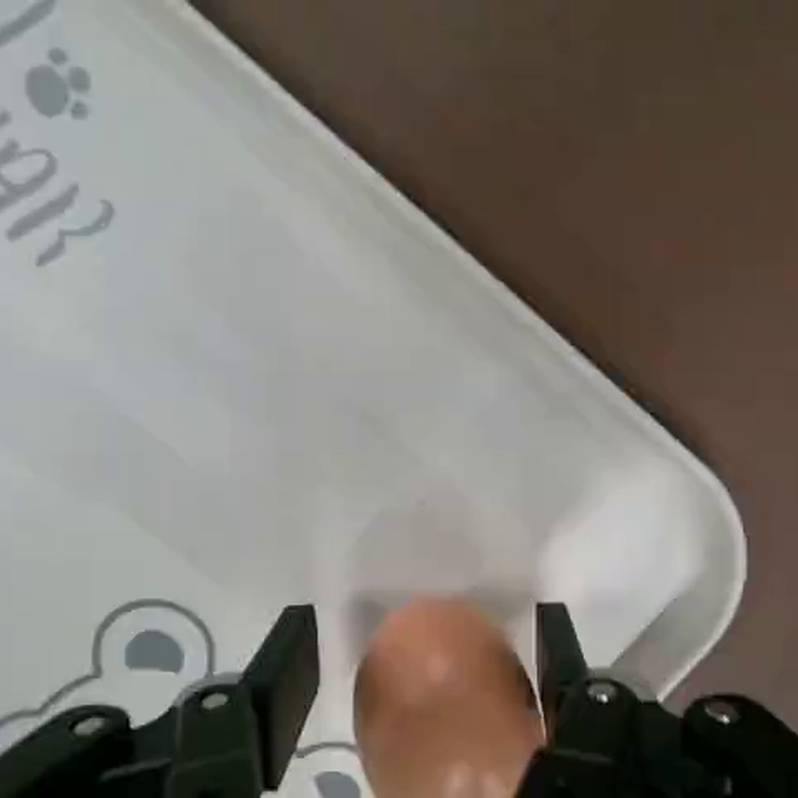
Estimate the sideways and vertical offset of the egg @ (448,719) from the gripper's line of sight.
0.5 centimeters right; 0.9 centimeters down
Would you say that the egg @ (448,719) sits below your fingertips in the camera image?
yes
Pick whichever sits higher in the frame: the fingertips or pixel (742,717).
the fingertips
